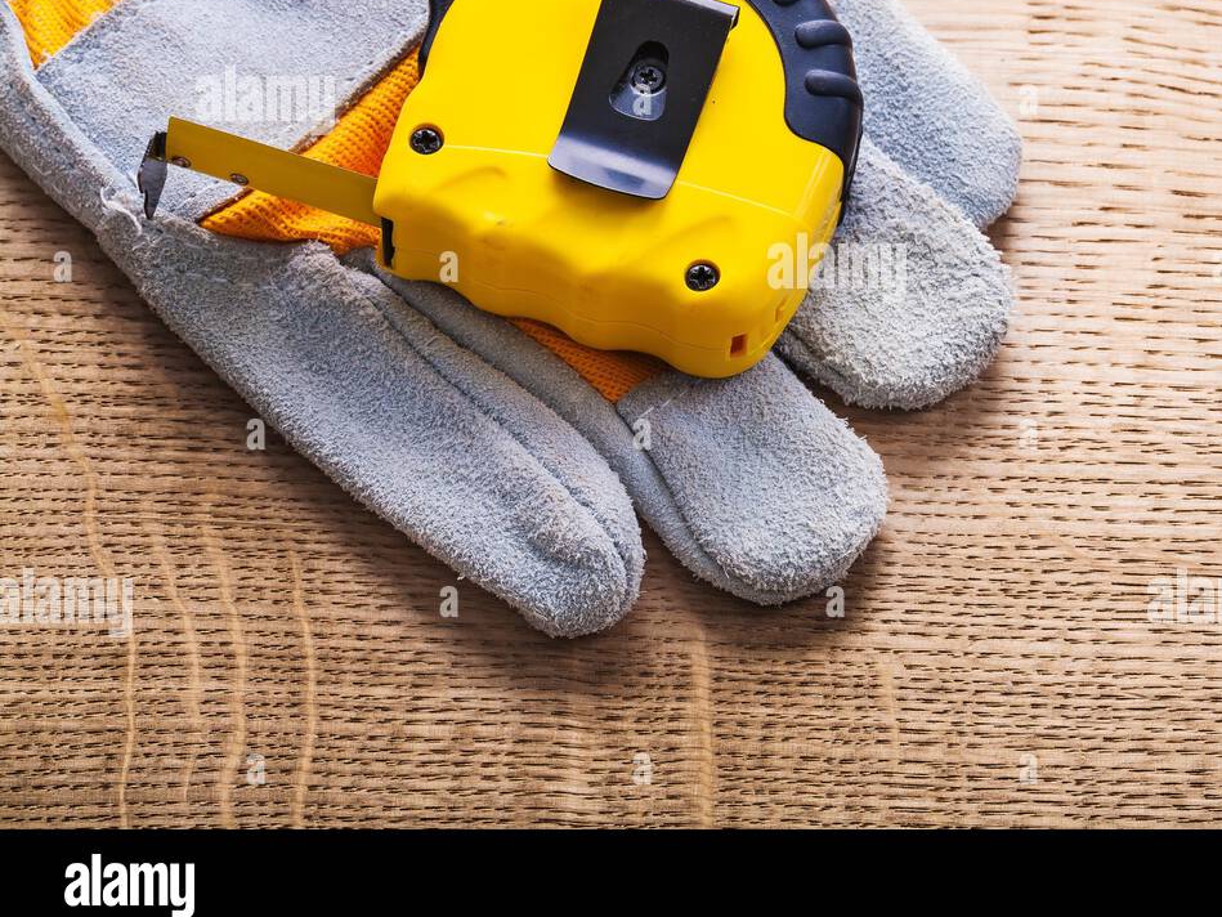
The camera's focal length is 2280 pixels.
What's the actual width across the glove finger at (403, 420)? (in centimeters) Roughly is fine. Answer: 3 cm
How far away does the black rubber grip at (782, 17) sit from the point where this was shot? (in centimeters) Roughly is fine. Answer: 38 cm
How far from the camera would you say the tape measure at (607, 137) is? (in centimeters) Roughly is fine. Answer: 37 cm
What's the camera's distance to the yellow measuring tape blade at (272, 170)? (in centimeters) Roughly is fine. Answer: 37 cm
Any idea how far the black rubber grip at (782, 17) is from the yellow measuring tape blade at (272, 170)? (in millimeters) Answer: 88 mm
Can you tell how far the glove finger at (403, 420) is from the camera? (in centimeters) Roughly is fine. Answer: 39 cm
